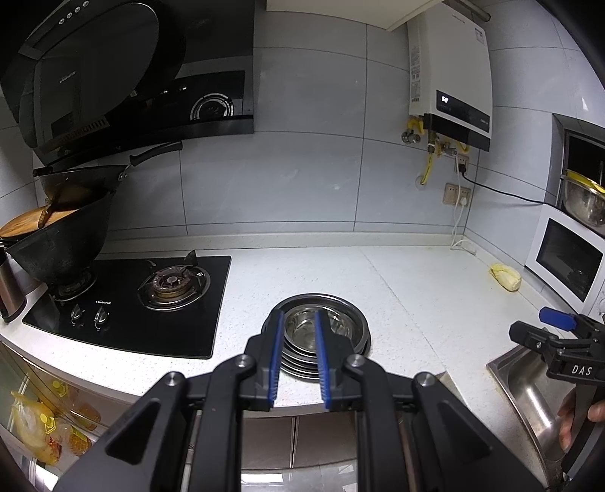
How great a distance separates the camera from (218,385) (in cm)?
6.4

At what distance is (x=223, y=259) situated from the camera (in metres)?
0.71

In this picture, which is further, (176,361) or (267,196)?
(267,196)

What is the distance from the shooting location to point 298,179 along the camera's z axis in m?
0.73

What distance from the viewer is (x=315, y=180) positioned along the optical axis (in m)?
0.74

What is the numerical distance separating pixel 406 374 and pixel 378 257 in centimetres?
46.9

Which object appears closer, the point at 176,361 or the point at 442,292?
the point at 176,361

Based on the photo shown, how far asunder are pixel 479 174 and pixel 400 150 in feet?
1.52

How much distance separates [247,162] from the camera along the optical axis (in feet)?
2.23

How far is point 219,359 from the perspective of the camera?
1.249ft

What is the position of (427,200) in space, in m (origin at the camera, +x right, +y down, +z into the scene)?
(0.512, -0.222, 0.825)

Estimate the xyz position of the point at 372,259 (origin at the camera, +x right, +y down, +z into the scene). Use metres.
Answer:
(0.241, 0.016, 0.756)

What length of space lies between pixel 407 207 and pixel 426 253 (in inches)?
7.63

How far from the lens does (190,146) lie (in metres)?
0.62

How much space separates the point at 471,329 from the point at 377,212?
0.53m

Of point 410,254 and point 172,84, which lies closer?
point 172,84

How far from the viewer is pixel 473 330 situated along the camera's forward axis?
0.45m

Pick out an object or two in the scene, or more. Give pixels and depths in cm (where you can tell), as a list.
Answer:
- steel bowl (302, 329): 44.3 cm
- wok (61, 242)
- white microwave (567, 257)
- black gas hob (128, 302): 48.0 cm
- water heater (449, 72)
